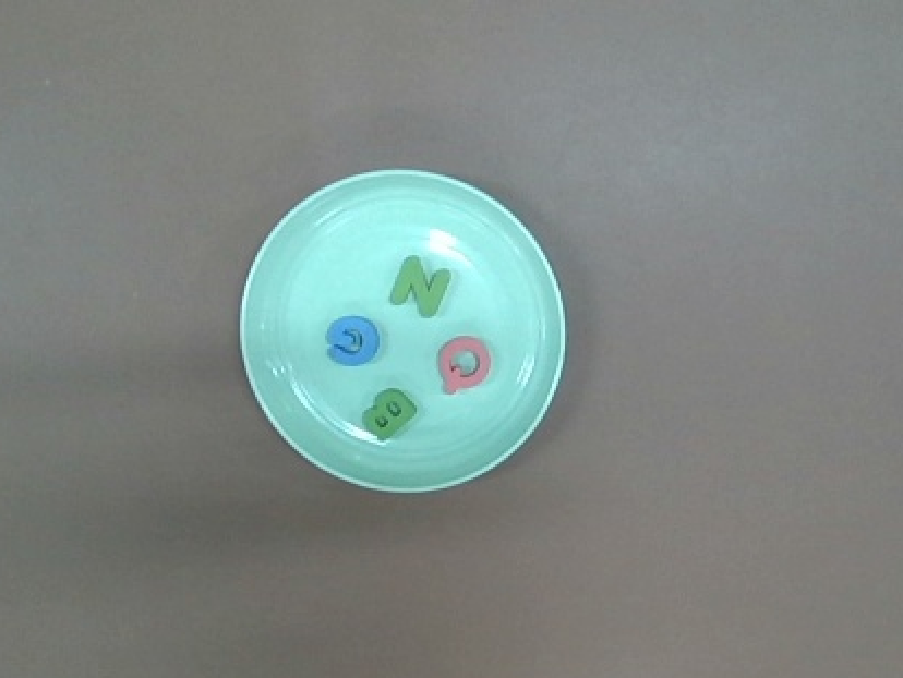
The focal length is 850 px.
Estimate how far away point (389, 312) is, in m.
0.534
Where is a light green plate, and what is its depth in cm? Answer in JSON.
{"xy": [400, 325], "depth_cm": 53.6}
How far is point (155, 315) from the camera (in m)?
0.532
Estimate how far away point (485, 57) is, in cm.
50.6
